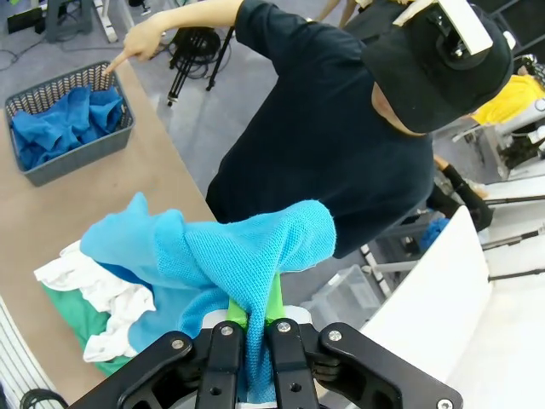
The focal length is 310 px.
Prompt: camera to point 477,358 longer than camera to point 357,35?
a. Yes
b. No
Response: b. No

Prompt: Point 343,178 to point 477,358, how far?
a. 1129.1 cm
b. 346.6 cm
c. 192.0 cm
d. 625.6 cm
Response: c. 192.0 cm

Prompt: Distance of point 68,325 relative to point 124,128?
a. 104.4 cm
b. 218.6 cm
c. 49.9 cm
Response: c. 49.9 cm

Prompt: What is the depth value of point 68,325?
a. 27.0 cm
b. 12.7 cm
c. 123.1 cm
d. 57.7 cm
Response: d. 57.7 cm

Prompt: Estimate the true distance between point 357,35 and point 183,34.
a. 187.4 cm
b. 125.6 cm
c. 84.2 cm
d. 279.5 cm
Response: b. 125.6 cm

